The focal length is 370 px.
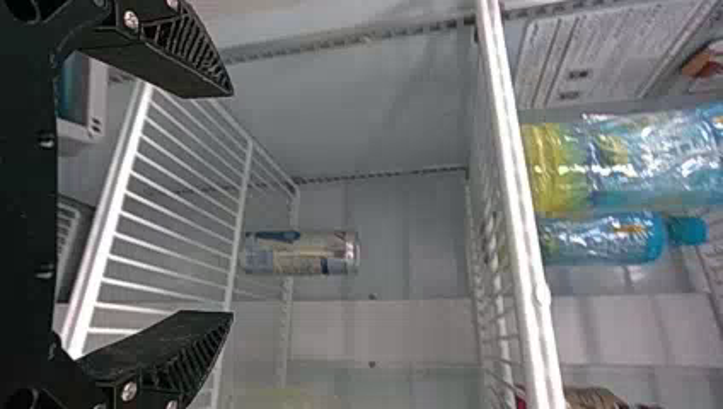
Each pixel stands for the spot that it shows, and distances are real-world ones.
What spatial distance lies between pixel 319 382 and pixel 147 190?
453 mm

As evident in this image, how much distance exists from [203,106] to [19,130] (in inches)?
14.18

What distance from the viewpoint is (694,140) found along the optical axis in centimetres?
21.1

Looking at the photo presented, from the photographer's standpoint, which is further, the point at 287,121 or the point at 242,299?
the point at 242,299

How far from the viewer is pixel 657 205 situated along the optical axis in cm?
22.6

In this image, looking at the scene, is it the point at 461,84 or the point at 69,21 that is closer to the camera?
the point at 69,21

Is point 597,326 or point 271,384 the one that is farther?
point 271,384

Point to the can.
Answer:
[300, 253]

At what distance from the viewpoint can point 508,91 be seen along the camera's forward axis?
0.737 ft

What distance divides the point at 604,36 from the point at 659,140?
0.16m

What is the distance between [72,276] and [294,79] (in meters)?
0.63

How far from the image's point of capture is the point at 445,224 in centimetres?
57.3

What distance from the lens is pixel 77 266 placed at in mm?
694

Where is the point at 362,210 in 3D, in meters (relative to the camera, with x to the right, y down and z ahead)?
(-0.008, 0.012, 0.605)

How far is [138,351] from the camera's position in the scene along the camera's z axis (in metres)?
0.12

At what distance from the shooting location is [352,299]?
561 mm

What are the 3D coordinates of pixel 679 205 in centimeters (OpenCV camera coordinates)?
(19.2, 0.2, 22.5)

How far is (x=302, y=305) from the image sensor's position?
0.56 metres
